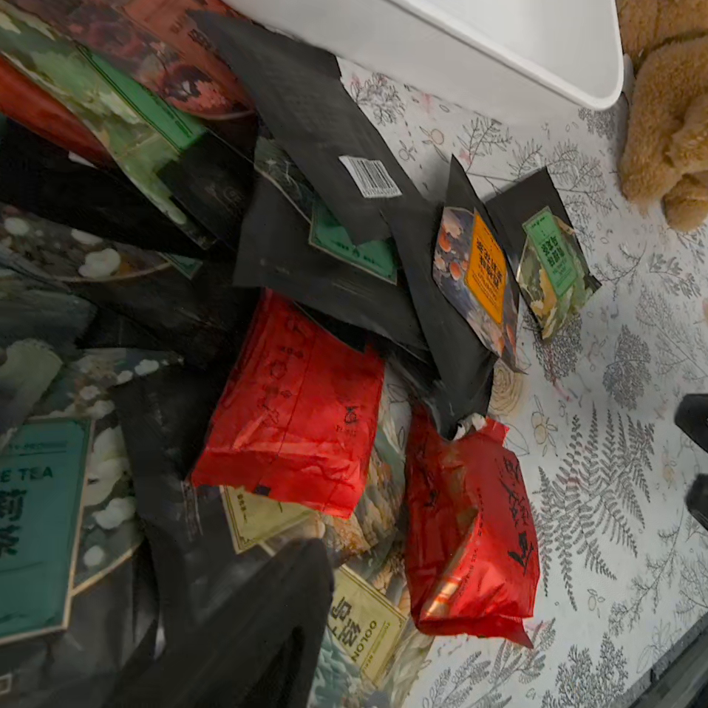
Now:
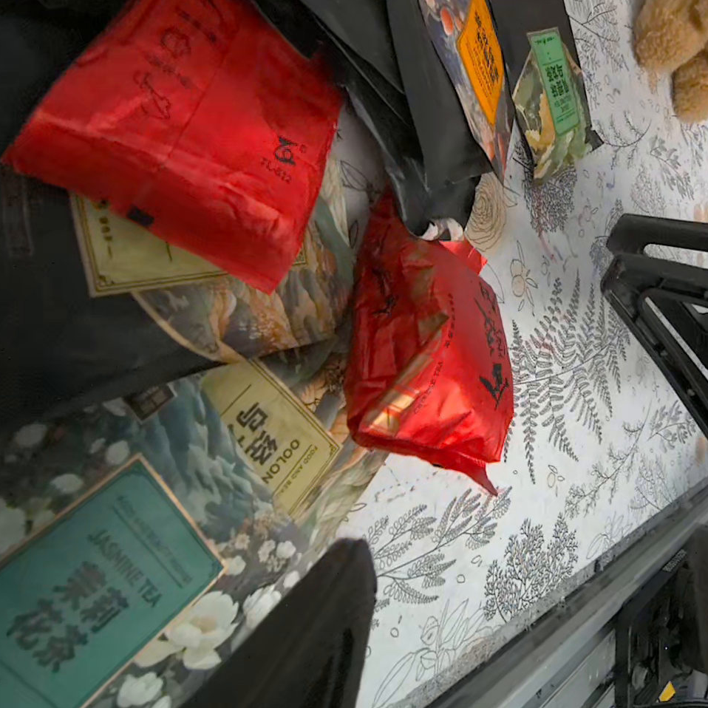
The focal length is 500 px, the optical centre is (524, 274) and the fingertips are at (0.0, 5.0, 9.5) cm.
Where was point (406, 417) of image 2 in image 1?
[453, 600]
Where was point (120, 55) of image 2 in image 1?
[247, 392]
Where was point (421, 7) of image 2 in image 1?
[435, 277]
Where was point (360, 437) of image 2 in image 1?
[420, 624]
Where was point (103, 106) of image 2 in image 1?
[241, 430]
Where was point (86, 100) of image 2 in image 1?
[231, 430]
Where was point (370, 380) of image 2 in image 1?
[425, 568]
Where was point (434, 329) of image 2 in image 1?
[468, 522]
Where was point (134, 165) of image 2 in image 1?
[259, 460]
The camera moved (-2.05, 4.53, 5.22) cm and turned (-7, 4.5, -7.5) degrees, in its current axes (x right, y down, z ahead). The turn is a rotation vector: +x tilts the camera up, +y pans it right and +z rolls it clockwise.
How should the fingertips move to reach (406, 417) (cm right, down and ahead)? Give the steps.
Same point in image 1: (453, 600)
Lens distortion: small, but non-square pixels can throw off triangulation
Depth by eye ≈ 14.0 cm
Right of the camera ≈ -3.3 cm
Down from the camera ≈ 3.7 cm
Offset = (right, down, depth) - fingertips = (-3.3, 3.7, 14.0) - (0.0, 5.0, 9.5) = (-3.3, -1.3, 4.5) cm
If I closed now, would that point be between the fingertips? no
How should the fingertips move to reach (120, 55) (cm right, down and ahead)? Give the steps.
Same point in image 1: (247, 392)
Lens distortion: small, but non-square pixels can throw off triangulation
Depth by eye ≈ 10.0 cm
Right of the camera ≈ -8.1 cm
Down from the camera ≈ -4.1 cm
Offset = (right, down, depth) - fingertips = (-8.1, -4.1, 10.0) - (0.0, 5.0, 9.5) = (-8.1, -9.1, 0.5) cm
If I closed now, would that point be between the fingertips? no
